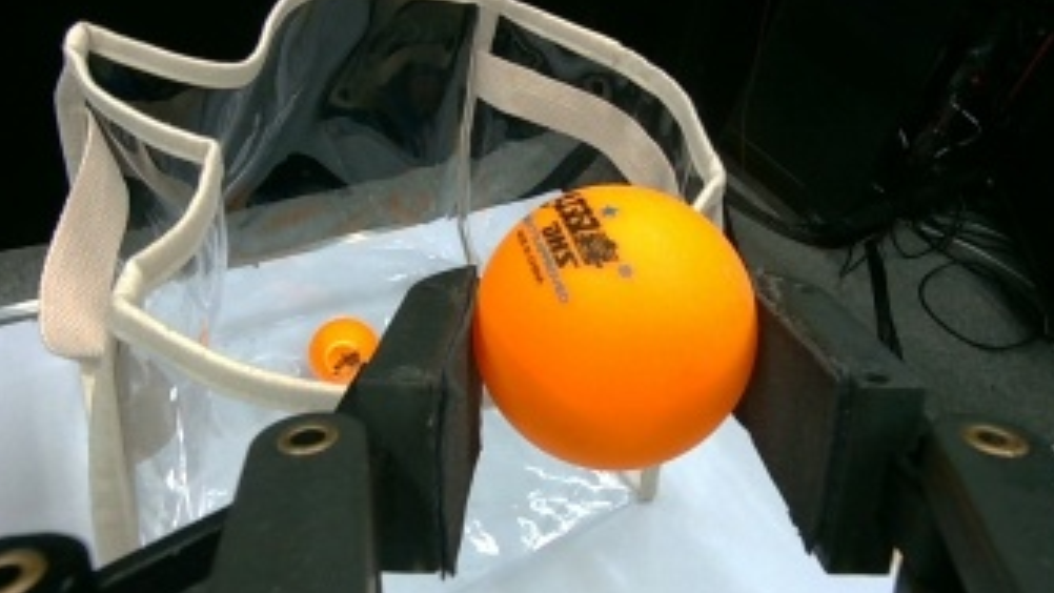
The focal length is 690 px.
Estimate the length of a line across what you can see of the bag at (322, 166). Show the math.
Actual span ~ 24.6 cm
Edge pixels: (41, 327), (570, 25)
Apparent span = sqrt((570 - 41)**2 + (327 - 25)**2) = 609 px
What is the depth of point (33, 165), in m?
1.148
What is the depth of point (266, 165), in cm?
37.4
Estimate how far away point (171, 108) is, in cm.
29.6
